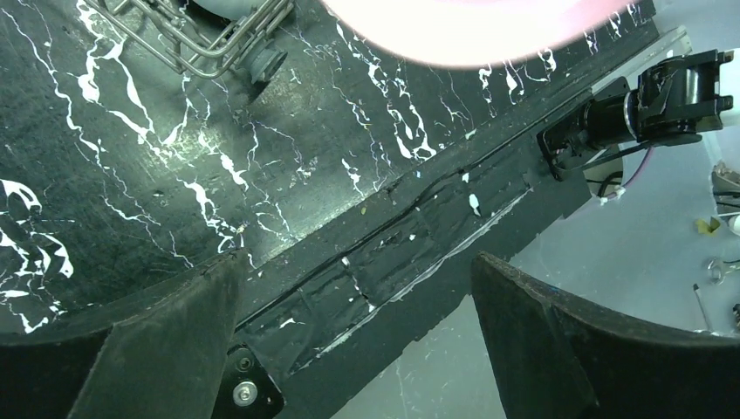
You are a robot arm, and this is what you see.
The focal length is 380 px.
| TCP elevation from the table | 20.0 cm |
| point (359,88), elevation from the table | 0.0 cm |
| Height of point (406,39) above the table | 17.3 cm |
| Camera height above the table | 33.8 cm |
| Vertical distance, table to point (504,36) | 19.2 cm |
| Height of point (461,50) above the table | 18.0 cm |
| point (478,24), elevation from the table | 18.9 cm |
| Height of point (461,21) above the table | 18.6 cm |
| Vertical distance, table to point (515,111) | 0.0 cm |
